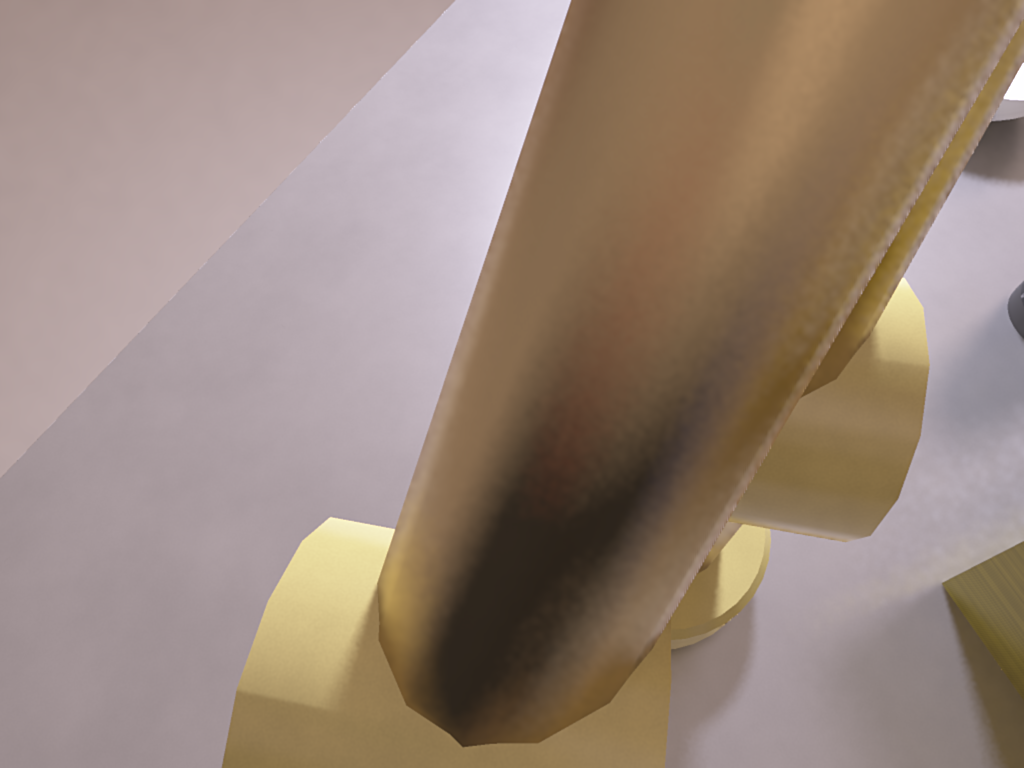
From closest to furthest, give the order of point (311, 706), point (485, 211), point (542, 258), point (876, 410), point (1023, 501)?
point (542, 258)
point (311, 706)
point (876, 410)
point (1023, 501)
point (485, 211)

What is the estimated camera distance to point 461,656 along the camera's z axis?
156 mm

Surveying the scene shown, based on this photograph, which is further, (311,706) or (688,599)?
(688,599)

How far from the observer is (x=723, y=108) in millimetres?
104

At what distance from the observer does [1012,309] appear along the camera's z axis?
0.477 metres

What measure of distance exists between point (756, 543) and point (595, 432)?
27.5 cm

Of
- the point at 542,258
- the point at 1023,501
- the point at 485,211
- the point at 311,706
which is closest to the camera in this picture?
the point at 542,258

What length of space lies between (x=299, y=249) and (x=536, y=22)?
1.019ft

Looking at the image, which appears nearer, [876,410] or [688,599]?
[876,410]

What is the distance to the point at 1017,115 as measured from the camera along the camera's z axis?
53.5 centimetres

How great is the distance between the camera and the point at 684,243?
11.2cm

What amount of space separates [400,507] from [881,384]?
10.99 inches

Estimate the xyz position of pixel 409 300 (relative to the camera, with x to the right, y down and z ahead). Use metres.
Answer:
(-0.070, -0.057, 0.491)

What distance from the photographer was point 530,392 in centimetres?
13.1

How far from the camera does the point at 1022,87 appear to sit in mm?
580

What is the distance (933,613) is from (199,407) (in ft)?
1.436

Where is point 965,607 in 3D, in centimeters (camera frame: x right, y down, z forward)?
(23.9, 11.8, 38.1)

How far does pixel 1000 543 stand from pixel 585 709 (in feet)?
1.151

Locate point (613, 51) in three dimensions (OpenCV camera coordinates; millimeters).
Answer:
(16, -52, 112)

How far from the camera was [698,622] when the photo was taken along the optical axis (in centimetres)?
35.0

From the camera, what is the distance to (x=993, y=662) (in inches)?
14.68

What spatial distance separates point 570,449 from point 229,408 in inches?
14.58

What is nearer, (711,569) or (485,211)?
(711,569)
